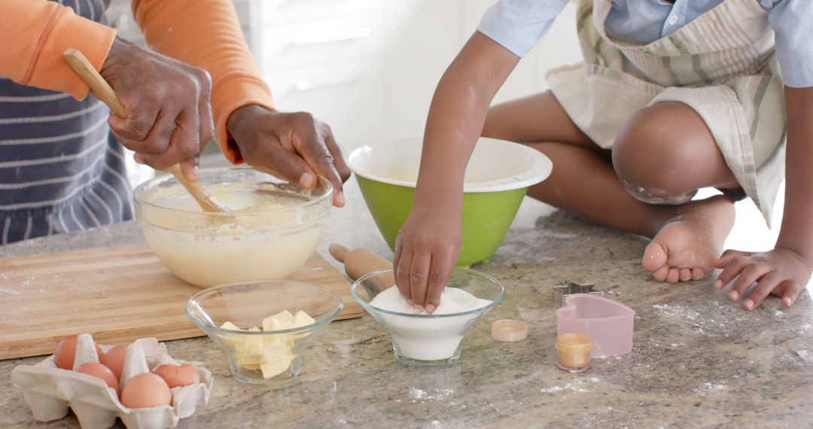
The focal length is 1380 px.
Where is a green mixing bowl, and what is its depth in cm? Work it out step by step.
Pixel: (479, 190)
Edge pixels: (359, 183), (549, 174)
Size in the image = √((549 − 359)² + (183 − 174)²) = 190 px
Physical size ≈ 22.2 cm
Depth = focal length × physical size ÷ size in the image = 1380 × 22.2 ÷ 190 = 161.2 cm
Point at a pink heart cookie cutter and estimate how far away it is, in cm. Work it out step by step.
Pixel: (598, 323)
Edge pixels: (561, 307), (631, 339)
Size in the image = √((631 − 561)² + (339 − 307)²) = 77 px
Physical size ≈ 7.7 cm
Depth = focal length × physical size ÷ size in the image = 1380 × 7.7 ÷ 77 = 138.0 cm
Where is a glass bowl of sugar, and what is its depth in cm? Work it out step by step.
Pixel: (424, 325)
Edge pixels: (372, 315), (501, 299)
Size in the image = √((501 − 372)² + (315 − 299)²) = 130 px
Physical size ≈ 12.8 cm
Depth = focal length × physical size ÷ size in the image = 1380 × 12.8 ÷ 130 = 135.9 cm
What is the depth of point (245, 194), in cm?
162.6
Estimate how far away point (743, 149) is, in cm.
166.4
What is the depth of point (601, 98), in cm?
186.1
